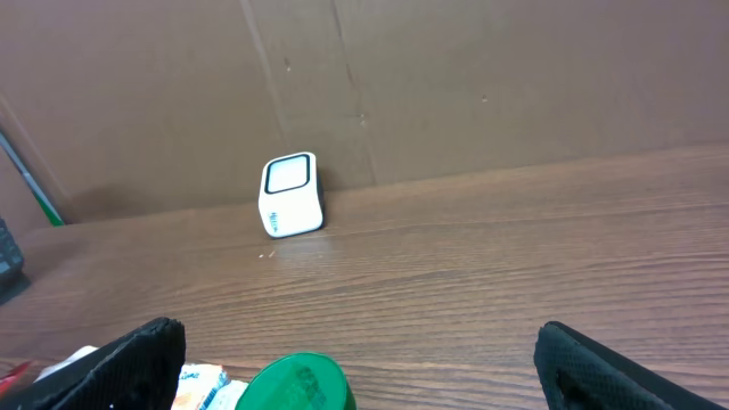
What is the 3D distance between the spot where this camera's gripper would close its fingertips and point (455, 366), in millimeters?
227

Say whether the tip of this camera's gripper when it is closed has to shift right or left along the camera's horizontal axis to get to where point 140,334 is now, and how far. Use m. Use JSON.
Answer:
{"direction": "left", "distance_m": 0.048}

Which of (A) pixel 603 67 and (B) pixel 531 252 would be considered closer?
(B) pixel 531 252

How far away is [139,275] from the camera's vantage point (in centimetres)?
55.7

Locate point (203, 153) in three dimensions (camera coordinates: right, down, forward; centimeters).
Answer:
(-30.3, -9.7, 70.8)

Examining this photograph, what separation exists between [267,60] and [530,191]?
0.445 metres

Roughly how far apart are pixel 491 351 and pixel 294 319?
0.196 m

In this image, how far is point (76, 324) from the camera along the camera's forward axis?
18.70 inches

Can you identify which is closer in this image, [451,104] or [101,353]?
[101,353]

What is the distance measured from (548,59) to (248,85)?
45.9cm

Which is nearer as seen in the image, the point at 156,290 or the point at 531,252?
the point at 531,252

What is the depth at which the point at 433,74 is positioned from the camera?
54.2 cm

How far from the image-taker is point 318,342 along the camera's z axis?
34.5 centimetres

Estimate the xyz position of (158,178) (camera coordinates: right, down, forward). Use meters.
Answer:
(-0.423, -0.053, 0.769)

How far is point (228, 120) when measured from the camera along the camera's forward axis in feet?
2.164

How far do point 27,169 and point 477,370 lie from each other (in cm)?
107.1

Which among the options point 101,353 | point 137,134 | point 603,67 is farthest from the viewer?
point 137,134

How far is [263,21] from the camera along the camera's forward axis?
0.563 metres

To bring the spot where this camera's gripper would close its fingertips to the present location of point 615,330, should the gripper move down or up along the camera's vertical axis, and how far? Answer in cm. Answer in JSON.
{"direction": "down", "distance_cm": 6.3}

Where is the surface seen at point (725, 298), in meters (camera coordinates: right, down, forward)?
(0.281, 0.074, 0.283)

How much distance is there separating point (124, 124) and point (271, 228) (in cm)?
43.0

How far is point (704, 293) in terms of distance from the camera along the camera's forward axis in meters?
0.292

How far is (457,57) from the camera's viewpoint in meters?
0.523

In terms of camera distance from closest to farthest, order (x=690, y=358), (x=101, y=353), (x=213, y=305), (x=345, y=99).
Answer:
(x=101, y=353) → (x=690, y=358) → (x=213, y=305) → (x=345, y=99)

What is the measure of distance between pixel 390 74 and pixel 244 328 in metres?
0.403

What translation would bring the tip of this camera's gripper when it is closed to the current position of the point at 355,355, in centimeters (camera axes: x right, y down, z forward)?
(-0.4, 9.8, 22.6)

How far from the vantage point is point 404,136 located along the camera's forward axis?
59.5 cm
